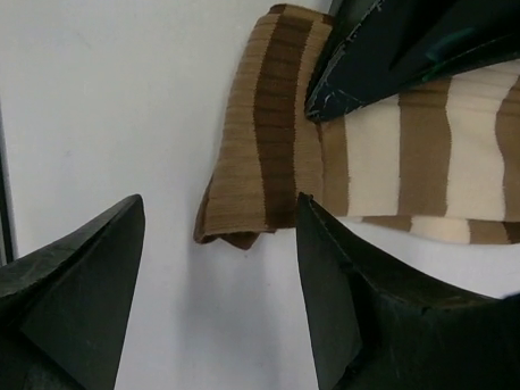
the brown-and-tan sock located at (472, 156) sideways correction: Right 11.2 centimeters.
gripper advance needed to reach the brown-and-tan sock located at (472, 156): 4.6 centimeters.
